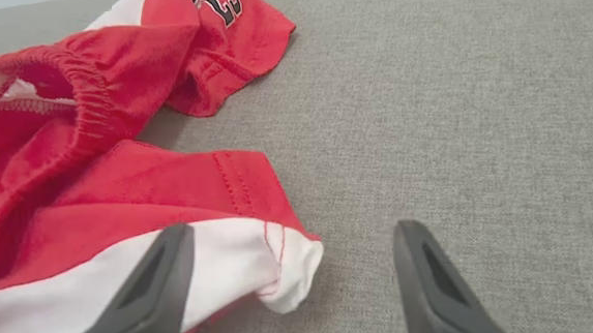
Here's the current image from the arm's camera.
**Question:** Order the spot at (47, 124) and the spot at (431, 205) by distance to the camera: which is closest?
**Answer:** That would be the spot at (431, 205).

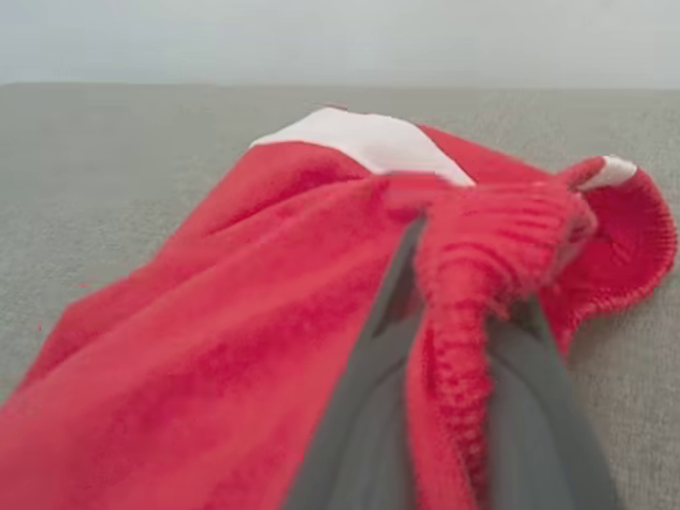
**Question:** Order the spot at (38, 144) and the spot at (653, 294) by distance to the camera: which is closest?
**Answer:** That would be the spot at (653, 294).

